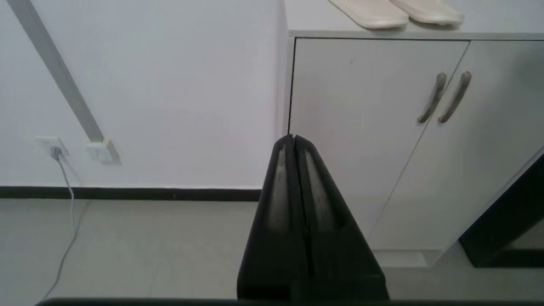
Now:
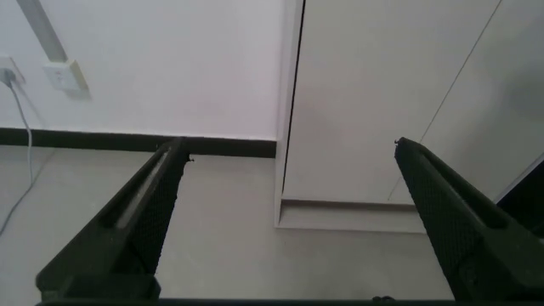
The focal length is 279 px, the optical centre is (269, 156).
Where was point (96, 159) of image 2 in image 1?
[125, 209]
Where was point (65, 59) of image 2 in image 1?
[102, 139]
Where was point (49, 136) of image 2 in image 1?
[85, 191]
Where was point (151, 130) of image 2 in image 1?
[170, 185]
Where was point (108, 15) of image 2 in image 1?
[137, 110]
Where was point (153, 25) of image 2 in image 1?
[173, 115]
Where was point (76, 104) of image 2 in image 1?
[109, 169]
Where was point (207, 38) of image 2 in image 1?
[216, 122]
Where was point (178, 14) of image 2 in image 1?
[193, 107]
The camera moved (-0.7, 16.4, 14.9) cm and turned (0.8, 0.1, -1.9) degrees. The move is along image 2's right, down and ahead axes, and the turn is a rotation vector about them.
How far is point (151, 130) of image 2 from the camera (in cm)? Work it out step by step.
In image 1: (170, 185)
Lens distortion: small
Corrected for the turn = (170, 185) rotated by (-0.8, -0.1, 1.9) degrees = (168, 186)
Shift in y = 186 − 130 = 56 px
Pixels from centre = 186 − 156 = 30 px
Depth = (focal length × move down − pixels from centre × move ahead) / shift = (279 × 16.4 − 30 × 14.9) / 56 = (4575.6 − 447) / 56 = 4128.6 / 56 = 73.7 cm
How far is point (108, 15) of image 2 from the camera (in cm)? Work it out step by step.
In image 1: (137, 110)
Lens distortion: small
Corrected for the turn = (137, 110) rotated by (-0.8, -0.1, 1.9) degrees = (138, 110)
Shift in y = 110 − 15 = 95 px
Pixels from centre = 110 − 156 = -46 px
Depth = (focal length × move down − pixels from centre × move ahead) / shift = (279 × 16.4 − (-46) × 14.9) / 95 = (4575.6 − (-685.4)) / 95 = 5261 / 95 = 55.4 cm
